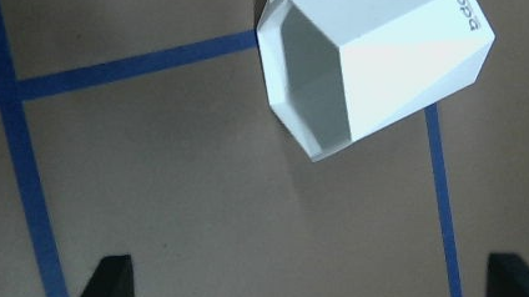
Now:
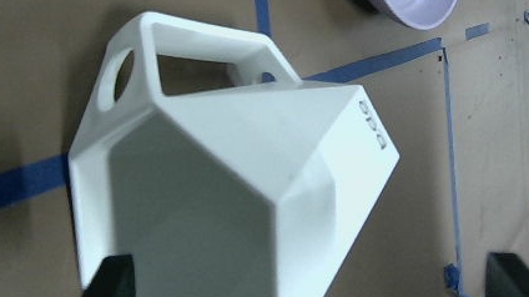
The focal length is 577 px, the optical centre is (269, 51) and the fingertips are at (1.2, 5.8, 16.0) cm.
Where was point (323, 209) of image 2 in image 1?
[388, 59]
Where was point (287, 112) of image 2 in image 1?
[379, 1]
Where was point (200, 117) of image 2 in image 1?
[312, 3]
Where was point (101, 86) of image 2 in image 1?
out of view
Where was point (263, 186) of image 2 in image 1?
[335, 39]
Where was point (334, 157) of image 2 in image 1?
[406, 30]
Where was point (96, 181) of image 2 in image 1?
[273, 45]
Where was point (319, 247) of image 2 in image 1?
[384, 80]
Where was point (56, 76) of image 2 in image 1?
out of view
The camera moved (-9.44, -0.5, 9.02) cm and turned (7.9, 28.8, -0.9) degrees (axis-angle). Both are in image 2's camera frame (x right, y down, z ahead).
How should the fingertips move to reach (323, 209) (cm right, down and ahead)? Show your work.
Match in image 1: (388, 59)
Lens distortion: small
Without the rotation = (388, 59) rotated by (-7.9, -28.8, 0.9) degrees = (89, 142)
Shift in x = 89 − 323 = -234 px
Pixels from centre = 89 − 269 = -180 px
Depth = (focal length × move right − pixels from centre × move ahead) / shift = (577 × (-9.44) − (-180) × 9.02) / (-234) = (-5446.88 − (-1623.6)) / (-234) = -3823.28 / (-234) = 16.3 cm
Right of the camera = (x − centre x) × depth / focal length = (323 − 269) × 16.3 / 577 = 1.5 cm
Down from the camera = (y − centre y) × depth / focal length = (209 − 51) × 16.3 / 577 = 4.5 cm
From the fingertips = (right, down, depth) − fingertips = (1.5, 4.5, 16.3) − (1.2, 5.8, 16.0) = (0.3, -1.3, 0.3) cm
Is that point where the fingertips would close? maybe
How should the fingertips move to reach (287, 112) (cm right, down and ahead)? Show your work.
Match in image 1: (379, 1)
Lens distortion: small
Without the rotation = (379, 1) rotated by (-7.9, -28.8, 0.9) degrees = (81, 82)
Shift in x = 81 − 287 = -206 px
Pixels from centre = 81 − 269 = -188 px
Depth = (focal length × move right − pixels from centre × move ahead) / shift = (577 × (-9.44) − (-188) × 9.02) / (-206) = (-5446.88 − (-1695.76)) / (-206) = -3751.12 / (-206) = 18.2 cm
Right of the camera = (x − centre x) × depth / focal length = (287 − 269) × 18.2 / 577 = 0.6 cm
Down from the camera = (y − centre y) × depth / focal length = (112 − 51) × 18.2 / 577 = 1.9 cm
From the fingertips = (right, down, depth) − fingertips = (0.6, 1.9, 18.2) − (1.2, 5.8, 16.0) = (-0.6, -3.9, 2.2) cm
Is that point where the fingertips would close? no
